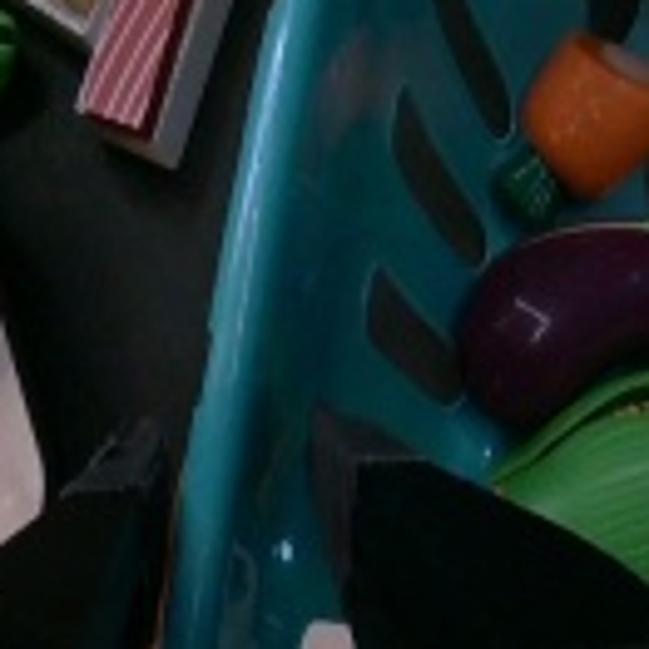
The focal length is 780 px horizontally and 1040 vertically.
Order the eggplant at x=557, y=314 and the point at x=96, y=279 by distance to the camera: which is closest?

The eggplant at x=557, y=314.

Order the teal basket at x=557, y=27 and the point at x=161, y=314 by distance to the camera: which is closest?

The teal basket at x=557, y=27.

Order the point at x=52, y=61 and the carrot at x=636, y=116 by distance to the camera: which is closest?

The carrot at x=636, y=116.

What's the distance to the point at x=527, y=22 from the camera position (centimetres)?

Approx. 24.1 cm.

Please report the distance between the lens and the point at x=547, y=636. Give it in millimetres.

Approx. 79 mm.

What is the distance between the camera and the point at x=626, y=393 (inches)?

Approx. 8.3 in.

